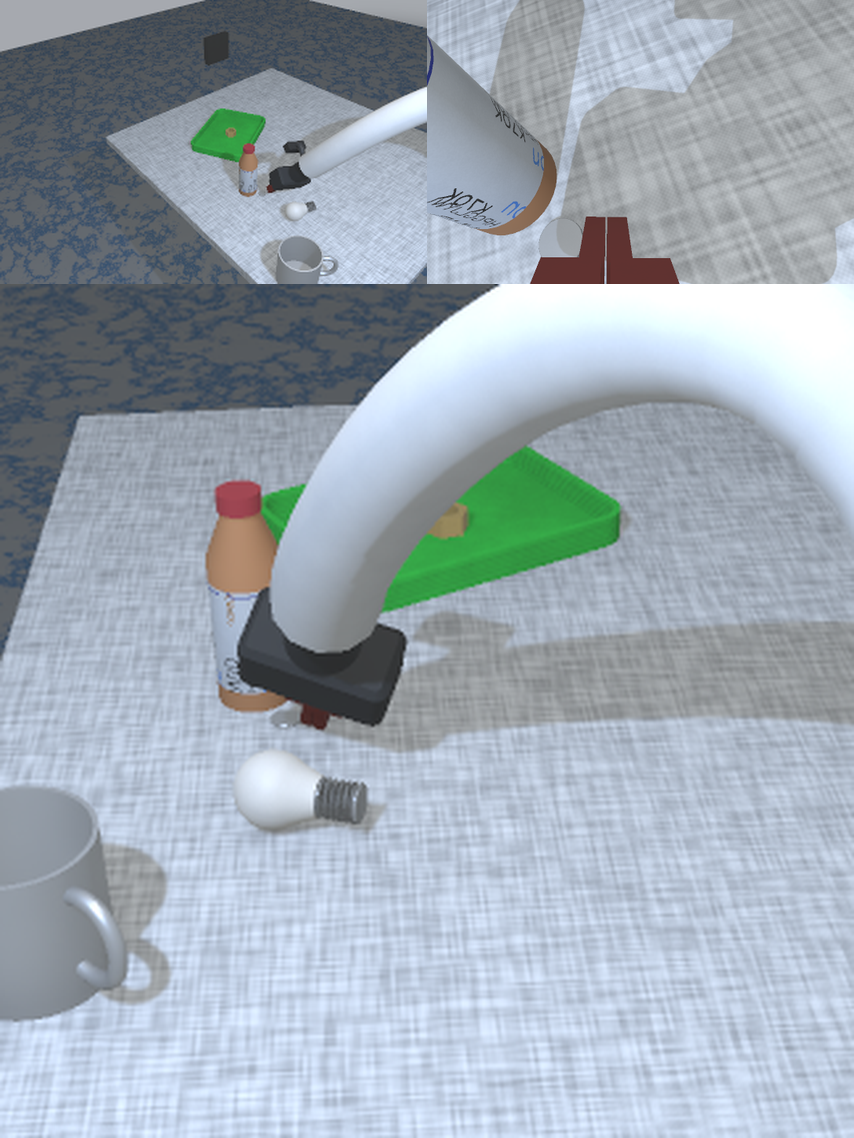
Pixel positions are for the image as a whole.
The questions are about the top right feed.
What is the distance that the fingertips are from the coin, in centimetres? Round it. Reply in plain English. It measures 2 centimetres.
